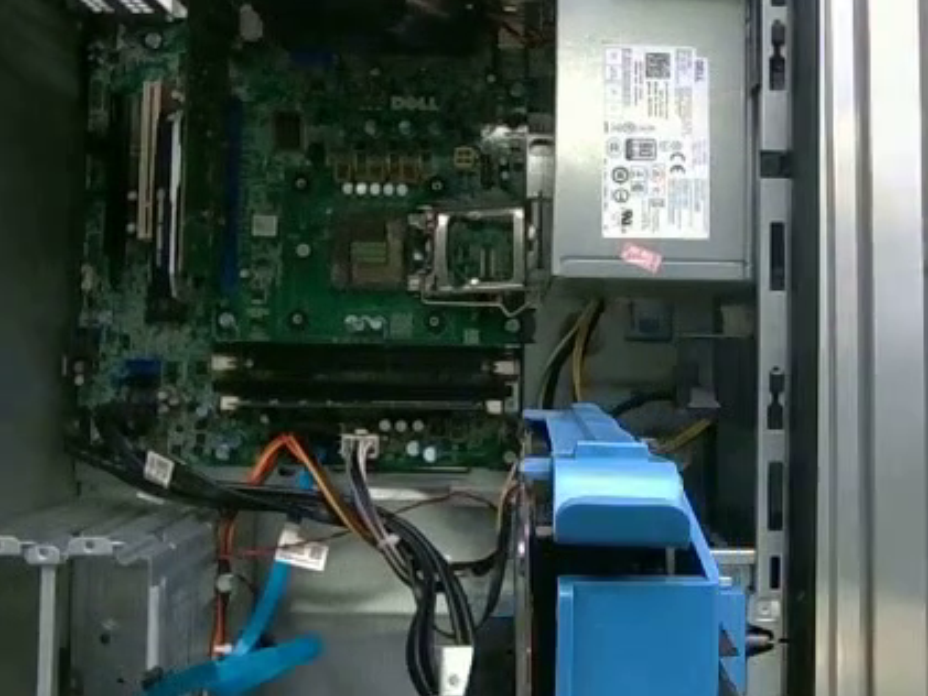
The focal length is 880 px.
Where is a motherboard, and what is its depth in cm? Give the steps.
Location: (309, 256)
Endpoints: (85, 229), (533, 260)
Apparent span = √((533 − 85)² + (260 − 229)²) = 449 px
True span ≈ 24.8 cm
Distance = focal length × true span ÷ apparent span = 880 × 24.8 ÷ 449 = 48.6 cm
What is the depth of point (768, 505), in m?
0.33
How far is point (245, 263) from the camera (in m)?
0.48
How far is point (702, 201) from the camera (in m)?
0.35
